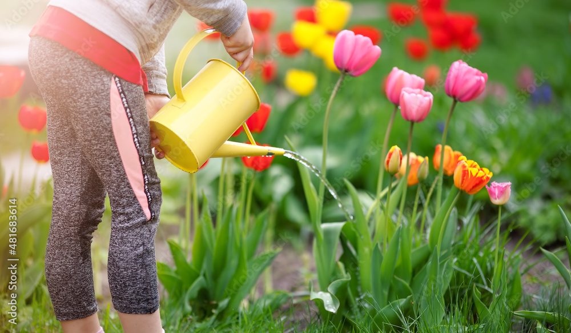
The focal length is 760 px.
the sweater sleeve seen at <156, 73> depth estimate:
126.7 centimetres.
the gray leggings seen at <97, 171> depth estimate:
114.0 centimetres.
the pink side stripe on leggings seen at <127, 147> overall length:
21.4 centimetres.
the gray leggings seen at <97, 171>–the yellow watering can seen at <207, 113> distance:
18.9 centimetres.
the yellow watering can compared to the flower stem seen at <325, 144>, nearer:
The yellow watering can.
